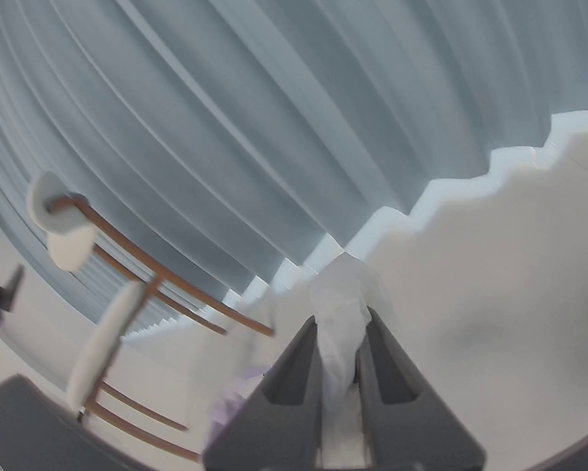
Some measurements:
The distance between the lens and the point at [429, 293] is 45.3 cm.
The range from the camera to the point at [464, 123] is 37.6 cm.
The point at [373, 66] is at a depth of 40.9 cm.
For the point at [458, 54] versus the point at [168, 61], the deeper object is the point at [168, 61].
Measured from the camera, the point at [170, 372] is 118.0 cm away.
